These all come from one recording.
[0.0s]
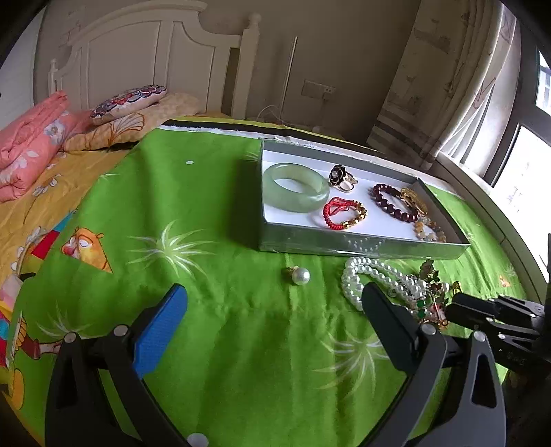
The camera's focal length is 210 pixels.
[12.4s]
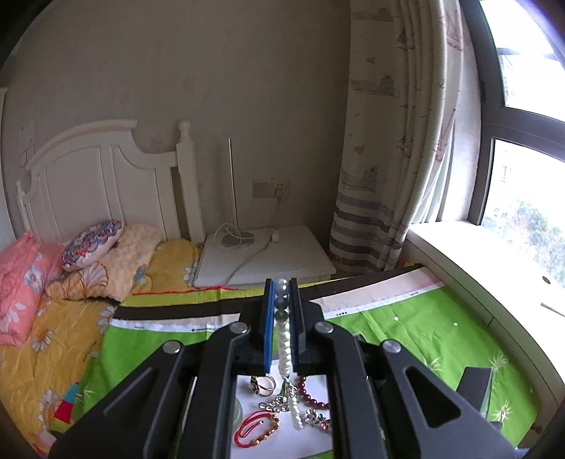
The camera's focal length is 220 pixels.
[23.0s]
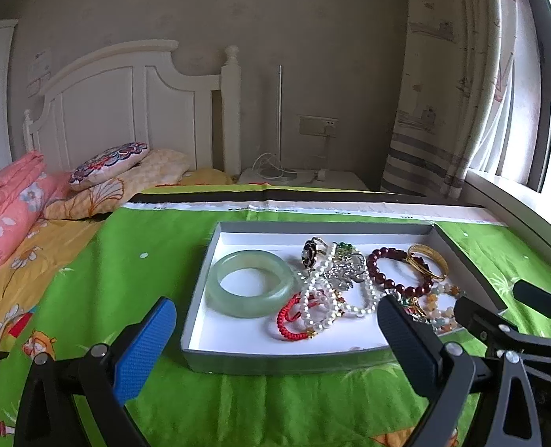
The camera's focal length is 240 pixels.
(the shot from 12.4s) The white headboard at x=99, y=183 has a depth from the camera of 0.810 metres.
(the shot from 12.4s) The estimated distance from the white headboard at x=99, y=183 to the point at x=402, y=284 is 1.342 metres.
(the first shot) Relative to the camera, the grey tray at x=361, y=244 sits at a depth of 0.176 metres.
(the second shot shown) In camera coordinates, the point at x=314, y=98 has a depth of 0.872 metres.
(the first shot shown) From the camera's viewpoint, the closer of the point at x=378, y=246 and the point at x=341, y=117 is the point at x=378, y=246.
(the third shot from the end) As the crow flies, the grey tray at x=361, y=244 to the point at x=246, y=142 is 0.259 metres.
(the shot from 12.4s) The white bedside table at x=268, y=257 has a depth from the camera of 0.864 metres.
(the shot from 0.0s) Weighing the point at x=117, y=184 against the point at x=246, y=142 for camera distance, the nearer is the point at x=117, y=184.
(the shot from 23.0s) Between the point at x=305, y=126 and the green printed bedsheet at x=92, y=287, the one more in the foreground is the green printed bedsheet at x=92, y=287.
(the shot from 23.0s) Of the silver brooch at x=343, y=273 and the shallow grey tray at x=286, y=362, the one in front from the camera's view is the shallow grey tray.
